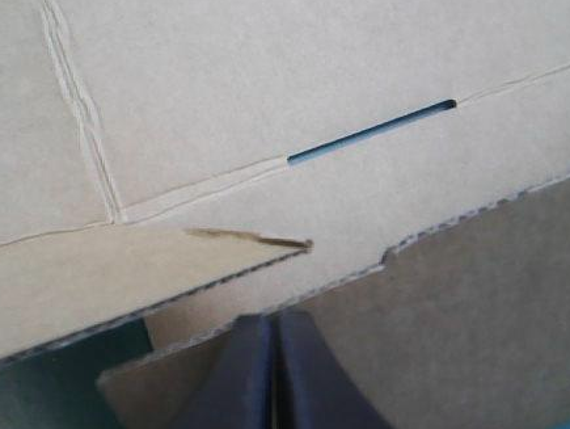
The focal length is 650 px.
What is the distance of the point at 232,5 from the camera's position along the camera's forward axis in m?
0.226

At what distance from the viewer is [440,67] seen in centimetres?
22.4

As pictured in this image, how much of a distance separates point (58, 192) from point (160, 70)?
54mm

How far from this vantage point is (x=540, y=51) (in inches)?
8.90

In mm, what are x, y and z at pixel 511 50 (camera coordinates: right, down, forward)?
(78, -57, 226)

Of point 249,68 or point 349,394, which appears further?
point 249,68

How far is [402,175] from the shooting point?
217 millimetres

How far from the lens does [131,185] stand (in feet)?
0.703

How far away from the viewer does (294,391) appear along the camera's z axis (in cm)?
9.0

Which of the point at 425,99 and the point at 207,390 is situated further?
the point at 425,99

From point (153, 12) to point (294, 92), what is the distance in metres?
0.057

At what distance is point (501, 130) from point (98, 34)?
5.59 inches

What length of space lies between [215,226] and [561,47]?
0.440ft

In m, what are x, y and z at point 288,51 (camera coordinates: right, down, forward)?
(0.001, -0.057, 0.224)

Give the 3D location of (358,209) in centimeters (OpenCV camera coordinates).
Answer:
(2.4, -0.2, 21.5)

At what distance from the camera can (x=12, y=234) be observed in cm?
21.0

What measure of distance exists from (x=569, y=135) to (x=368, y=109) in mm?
67

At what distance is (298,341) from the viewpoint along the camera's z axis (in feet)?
0.339

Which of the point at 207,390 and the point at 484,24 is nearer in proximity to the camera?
the point at 207,390

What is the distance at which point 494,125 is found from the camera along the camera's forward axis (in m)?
0.221

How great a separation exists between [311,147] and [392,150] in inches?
1.08
